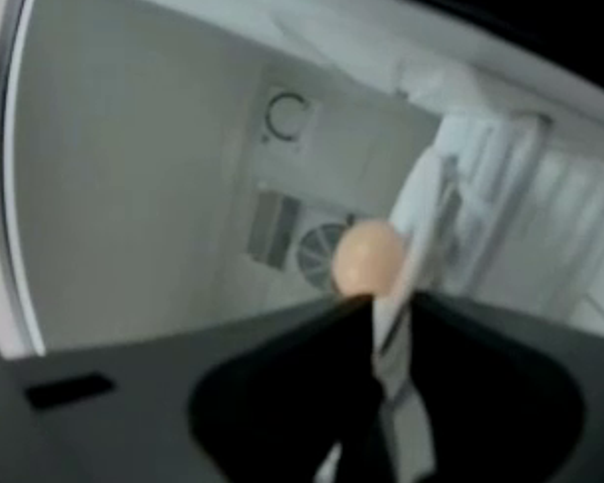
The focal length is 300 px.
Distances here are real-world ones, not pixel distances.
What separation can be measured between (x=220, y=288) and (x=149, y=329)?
4.36 inches

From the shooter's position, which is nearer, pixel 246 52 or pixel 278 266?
pixel 246 52

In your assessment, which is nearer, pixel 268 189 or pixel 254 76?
pixel 254 76

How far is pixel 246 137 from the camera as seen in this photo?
0.956 feet

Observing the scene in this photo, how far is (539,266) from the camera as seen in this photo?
0.839 feet

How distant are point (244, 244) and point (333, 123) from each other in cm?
16.7

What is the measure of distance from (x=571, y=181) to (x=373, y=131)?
0.205 meters

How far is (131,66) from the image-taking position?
142 millimetres

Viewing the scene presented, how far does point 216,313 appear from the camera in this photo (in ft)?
1.323

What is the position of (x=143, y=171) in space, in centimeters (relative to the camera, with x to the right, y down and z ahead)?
(-10.9, -4.2, 19.8)

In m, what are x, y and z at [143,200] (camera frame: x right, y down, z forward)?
(-0.113, -0.024, 0.212)

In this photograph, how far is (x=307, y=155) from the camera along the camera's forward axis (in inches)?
11.06

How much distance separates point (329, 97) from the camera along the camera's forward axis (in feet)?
0.821

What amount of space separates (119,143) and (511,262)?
34.7 centimetres

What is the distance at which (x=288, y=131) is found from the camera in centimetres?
27.7

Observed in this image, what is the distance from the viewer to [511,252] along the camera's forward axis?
0.261m

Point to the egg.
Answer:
[369, 256]

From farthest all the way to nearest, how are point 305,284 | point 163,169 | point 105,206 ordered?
point 305,284
point 163,169
point 105,206
